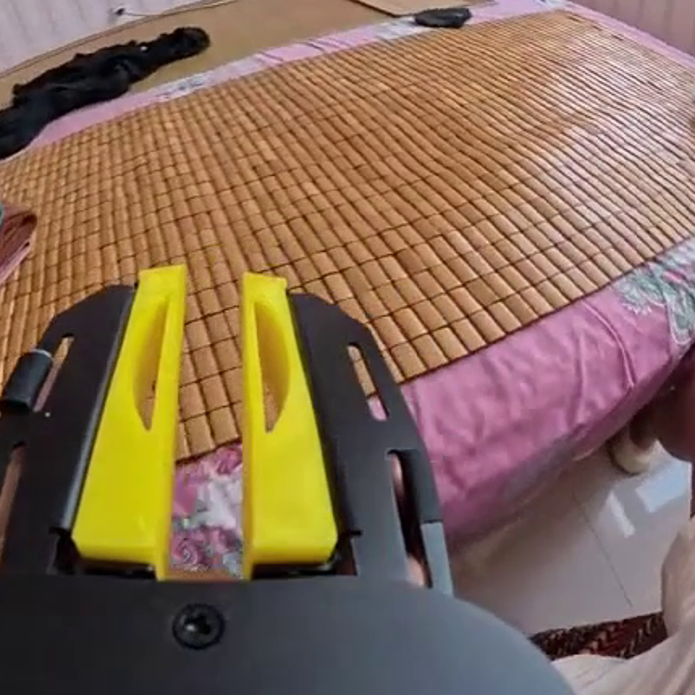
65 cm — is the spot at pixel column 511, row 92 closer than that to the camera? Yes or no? no
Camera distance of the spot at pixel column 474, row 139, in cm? approximately 75.6 cm
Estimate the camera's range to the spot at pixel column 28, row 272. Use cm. approximately 62.0 cm
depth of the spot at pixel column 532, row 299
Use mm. approximately 552 mm
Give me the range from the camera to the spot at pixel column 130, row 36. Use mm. approximately 1379 mm
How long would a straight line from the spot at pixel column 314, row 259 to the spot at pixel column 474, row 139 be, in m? approximately 0.398 m
